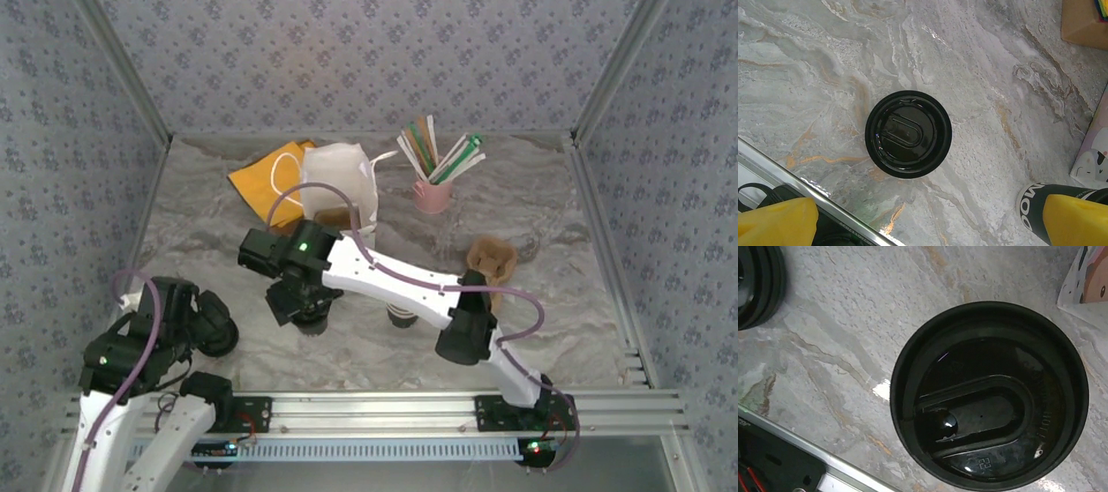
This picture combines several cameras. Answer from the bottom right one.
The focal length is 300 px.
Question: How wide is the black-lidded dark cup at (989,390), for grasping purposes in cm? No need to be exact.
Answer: Maybe 8 cm.

